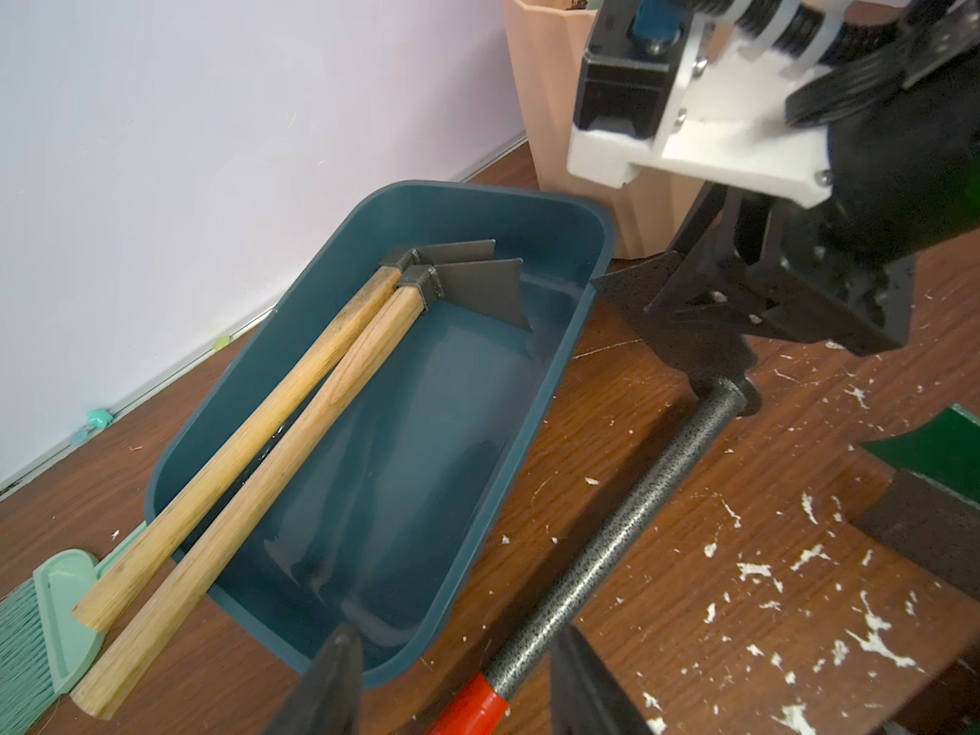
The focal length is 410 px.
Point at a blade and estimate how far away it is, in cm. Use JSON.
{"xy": [479, 286], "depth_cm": 36.2}
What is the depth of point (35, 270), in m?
0.372
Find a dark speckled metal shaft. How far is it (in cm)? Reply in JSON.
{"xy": [725, 402], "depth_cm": 25.5}
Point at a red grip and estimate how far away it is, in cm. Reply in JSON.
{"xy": [476, 710], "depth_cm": 21.5}
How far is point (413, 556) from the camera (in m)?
0.293
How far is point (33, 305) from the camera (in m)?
0.388
